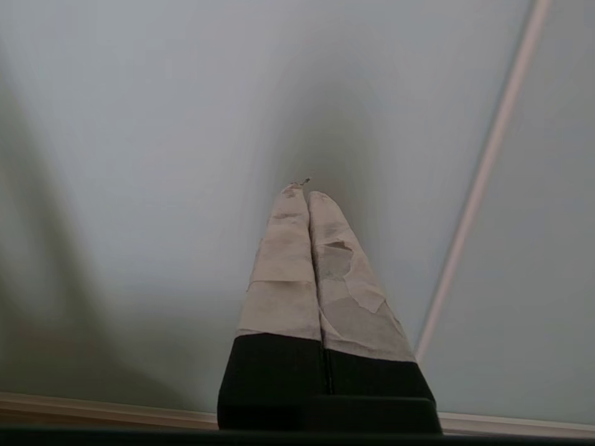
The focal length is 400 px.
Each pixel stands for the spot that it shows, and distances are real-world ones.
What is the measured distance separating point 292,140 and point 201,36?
0.146 metres

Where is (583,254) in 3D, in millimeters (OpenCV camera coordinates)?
(376, 42, 557)

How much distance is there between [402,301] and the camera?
1.982 ft

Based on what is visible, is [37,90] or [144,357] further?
[144,357]

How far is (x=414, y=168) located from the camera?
48.7cm

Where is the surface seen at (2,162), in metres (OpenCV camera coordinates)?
(-0.379, -0.077, 0.484)

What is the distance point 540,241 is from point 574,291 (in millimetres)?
115

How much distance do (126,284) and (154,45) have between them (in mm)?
357

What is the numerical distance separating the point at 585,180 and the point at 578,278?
0.160m

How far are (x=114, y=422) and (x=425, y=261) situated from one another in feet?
2.172

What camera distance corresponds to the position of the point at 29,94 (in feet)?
1.431

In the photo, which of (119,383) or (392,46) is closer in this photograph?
(392,46)

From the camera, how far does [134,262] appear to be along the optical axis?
1.881 ft

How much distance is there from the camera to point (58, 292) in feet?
1.998

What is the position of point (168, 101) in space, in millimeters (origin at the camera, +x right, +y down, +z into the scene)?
(-145, -137, 442)

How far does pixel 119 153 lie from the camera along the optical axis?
1.564 ft

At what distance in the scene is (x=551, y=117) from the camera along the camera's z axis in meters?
0.453

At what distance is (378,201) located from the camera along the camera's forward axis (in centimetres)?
51.0

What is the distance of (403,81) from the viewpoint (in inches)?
16.93

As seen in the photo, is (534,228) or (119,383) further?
(119,383)

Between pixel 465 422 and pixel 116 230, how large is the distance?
0.699 meters
